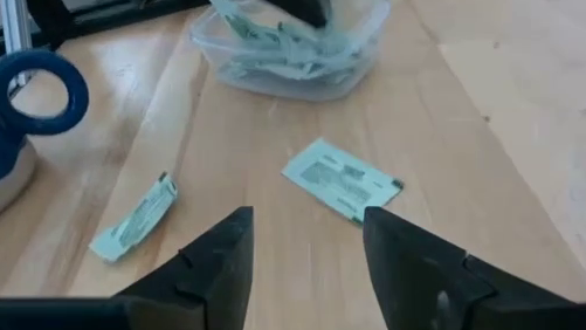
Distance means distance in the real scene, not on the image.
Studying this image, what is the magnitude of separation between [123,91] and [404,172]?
26.6 cm

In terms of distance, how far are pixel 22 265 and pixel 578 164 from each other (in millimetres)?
301

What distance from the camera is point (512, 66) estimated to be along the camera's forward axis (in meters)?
0.252

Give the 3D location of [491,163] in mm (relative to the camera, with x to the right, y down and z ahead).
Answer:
(101, -1, 199)

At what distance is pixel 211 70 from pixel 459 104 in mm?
206

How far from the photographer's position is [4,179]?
0.801 ft

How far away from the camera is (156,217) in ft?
0.687

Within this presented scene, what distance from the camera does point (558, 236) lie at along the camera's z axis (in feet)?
0.540

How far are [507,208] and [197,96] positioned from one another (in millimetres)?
232

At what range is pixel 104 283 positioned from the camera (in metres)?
0.191

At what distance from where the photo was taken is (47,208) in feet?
0.799

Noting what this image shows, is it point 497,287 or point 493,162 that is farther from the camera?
point 493,162

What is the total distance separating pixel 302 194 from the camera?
0.684 ft

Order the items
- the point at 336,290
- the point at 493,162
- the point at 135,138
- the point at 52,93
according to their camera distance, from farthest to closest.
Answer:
the point at 52,93 > the point at 135,138 > the point at 493,162 > the point at 336,290

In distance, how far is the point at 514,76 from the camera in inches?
9.61

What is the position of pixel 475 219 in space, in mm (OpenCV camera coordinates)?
(83, 25, 178)

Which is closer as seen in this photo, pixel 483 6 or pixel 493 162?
pixel 493 162

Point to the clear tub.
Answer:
(293, 43)
